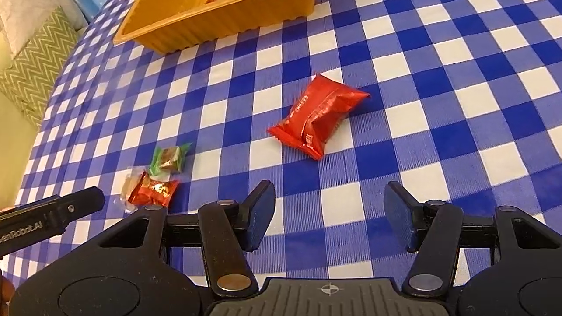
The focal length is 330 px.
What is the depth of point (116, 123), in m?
0.333
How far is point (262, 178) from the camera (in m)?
0.238
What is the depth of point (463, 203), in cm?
18.5
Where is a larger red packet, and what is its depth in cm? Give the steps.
Pixel: (326, 102)
Opposite edges: (292, 146), (340, 83)
Span in pixels = sqrt((340 - 292)**2 + (146 - 83)**2) = 79 px
Actual span ~ 5.7 cm
Distance from the camera = focal length * actual span / span in pixels = 330 * 5.7 / 79 = 23.8 cm
